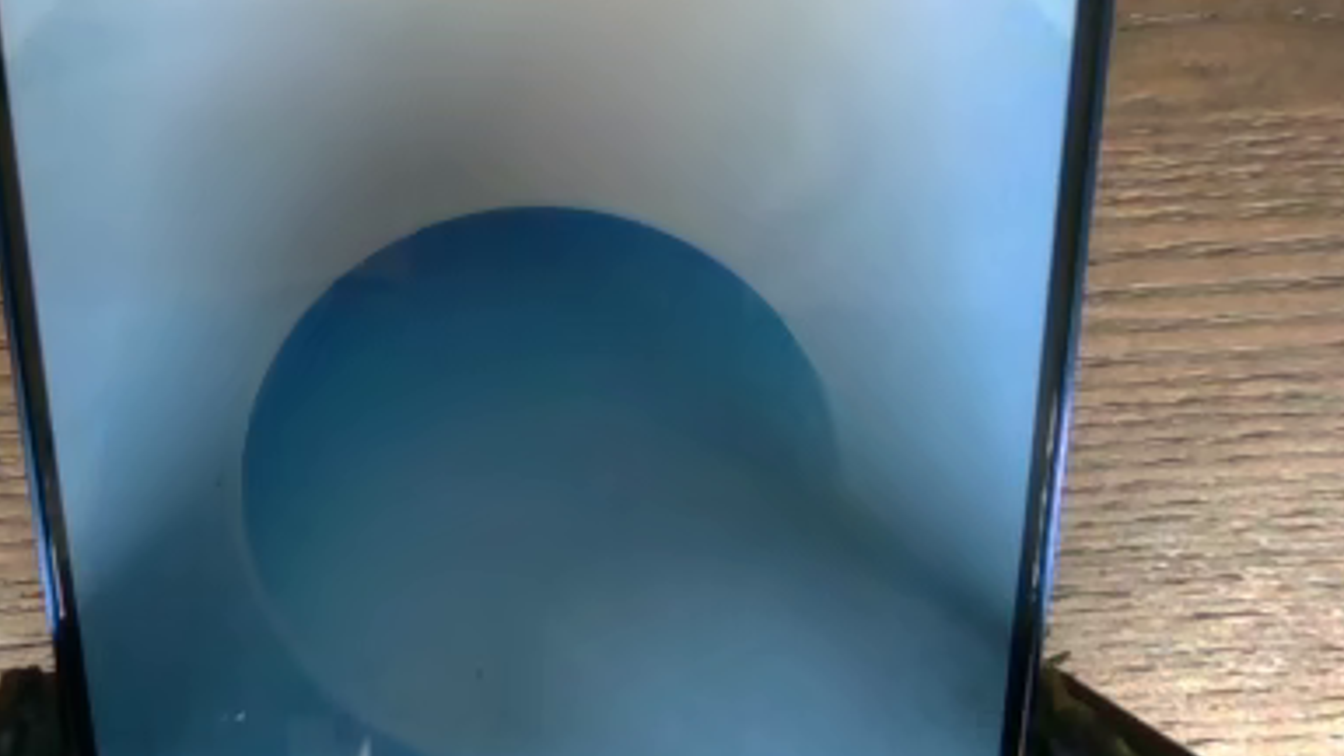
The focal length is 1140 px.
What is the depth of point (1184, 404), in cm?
9.1
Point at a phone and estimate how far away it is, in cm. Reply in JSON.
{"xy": [537, 85], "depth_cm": 7.7}
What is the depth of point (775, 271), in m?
0.080
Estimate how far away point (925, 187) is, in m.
0.079
